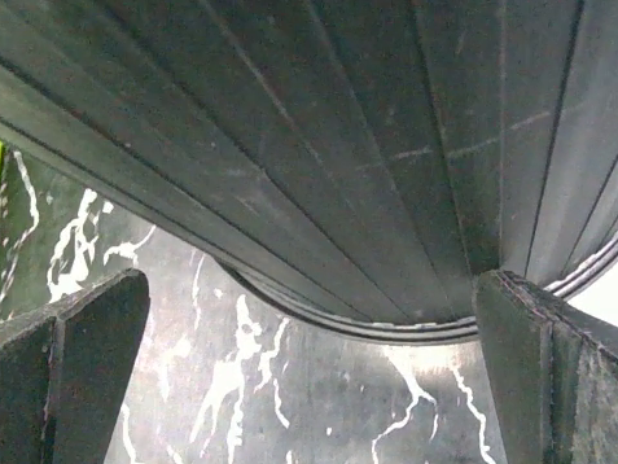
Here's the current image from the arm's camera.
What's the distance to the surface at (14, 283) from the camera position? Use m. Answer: 0.295 meters
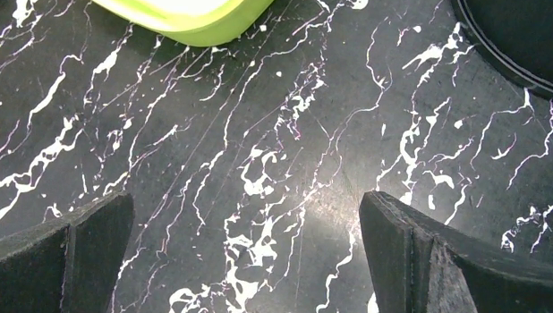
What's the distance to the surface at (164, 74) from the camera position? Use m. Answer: 0.360 meters
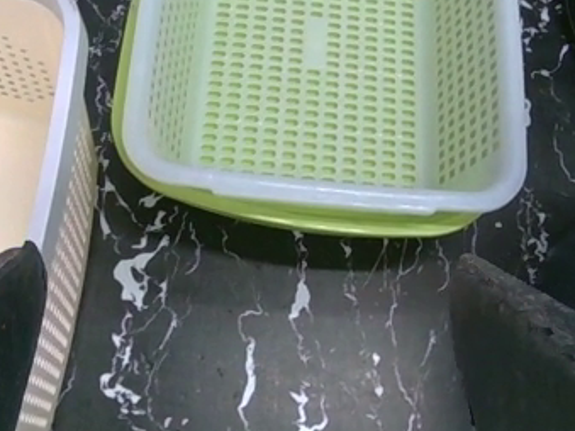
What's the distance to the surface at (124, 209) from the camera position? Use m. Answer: 0.557 meters
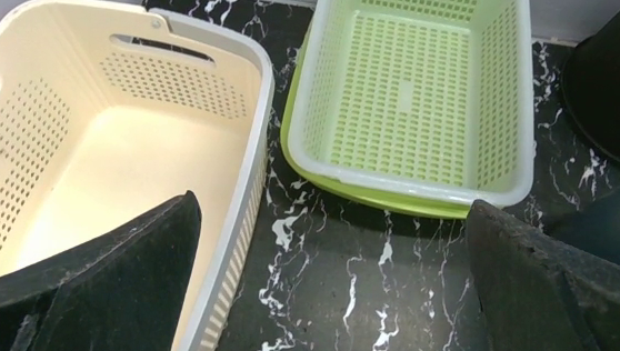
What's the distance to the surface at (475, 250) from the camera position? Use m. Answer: 0.137 meters
